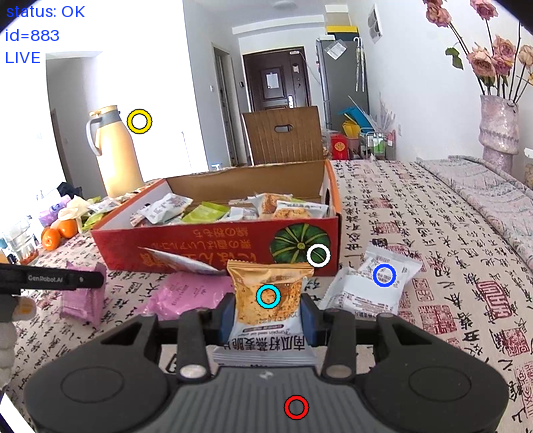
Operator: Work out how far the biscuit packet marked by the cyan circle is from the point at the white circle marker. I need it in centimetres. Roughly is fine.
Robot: approximately 12 centimetres
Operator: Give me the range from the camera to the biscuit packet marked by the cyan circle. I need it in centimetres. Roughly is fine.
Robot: approximately 13 centimetres
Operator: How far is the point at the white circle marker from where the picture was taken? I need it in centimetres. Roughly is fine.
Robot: approximately 24 centimetres
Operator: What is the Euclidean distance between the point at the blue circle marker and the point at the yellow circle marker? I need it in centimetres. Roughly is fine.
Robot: approximately 334 centimetres
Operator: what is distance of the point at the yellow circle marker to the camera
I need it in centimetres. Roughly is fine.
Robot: approximately 260 centimetres
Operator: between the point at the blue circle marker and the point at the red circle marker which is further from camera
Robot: the point at the blue circle marker
